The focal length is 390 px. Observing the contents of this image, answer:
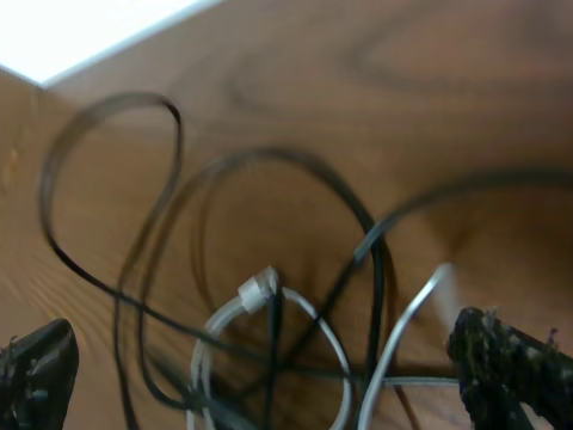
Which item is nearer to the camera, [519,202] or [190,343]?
[519,202]

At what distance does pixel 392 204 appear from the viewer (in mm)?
202

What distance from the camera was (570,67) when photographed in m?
0.171

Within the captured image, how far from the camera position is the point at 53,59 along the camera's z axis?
0.607 metres

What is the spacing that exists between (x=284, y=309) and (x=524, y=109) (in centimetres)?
15.3

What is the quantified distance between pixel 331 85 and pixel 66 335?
214 millimetres

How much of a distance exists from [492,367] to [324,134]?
0.592ft

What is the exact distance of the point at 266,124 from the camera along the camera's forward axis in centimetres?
28.0

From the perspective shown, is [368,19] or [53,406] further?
[368,19]

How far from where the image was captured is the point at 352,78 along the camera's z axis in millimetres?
241

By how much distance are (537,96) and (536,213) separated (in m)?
0.053

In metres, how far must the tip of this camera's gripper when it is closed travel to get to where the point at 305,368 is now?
0.122

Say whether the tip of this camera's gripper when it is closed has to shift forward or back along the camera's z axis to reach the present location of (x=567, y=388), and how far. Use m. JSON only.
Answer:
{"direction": "back", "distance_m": 0.027}

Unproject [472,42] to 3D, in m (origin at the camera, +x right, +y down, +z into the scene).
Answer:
(0.092, -0.086, 0.200)

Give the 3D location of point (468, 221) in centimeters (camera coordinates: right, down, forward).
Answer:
(8.0, 0.3, 17.8)

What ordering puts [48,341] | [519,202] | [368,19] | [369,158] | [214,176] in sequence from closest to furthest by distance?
[48,341] → [519,202] → [369,158] → [368,19] → [214,176]

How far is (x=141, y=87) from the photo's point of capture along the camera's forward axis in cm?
43.3

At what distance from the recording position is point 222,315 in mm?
253

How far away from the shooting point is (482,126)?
7.30 inches

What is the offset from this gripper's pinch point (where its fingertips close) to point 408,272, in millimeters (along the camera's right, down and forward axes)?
(65, -7, 93)

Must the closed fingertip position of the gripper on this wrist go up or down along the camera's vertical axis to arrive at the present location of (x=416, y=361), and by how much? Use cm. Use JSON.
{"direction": "down", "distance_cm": 3.0}

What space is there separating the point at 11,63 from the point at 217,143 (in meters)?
0.593

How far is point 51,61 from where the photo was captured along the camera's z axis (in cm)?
61.6

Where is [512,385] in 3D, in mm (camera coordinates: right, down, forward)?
(43, 32, 77)

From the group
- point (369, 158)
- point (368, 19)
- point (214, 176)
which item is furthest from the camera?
point (214, 176)

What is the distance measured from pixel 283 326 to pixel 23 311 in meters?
0.432
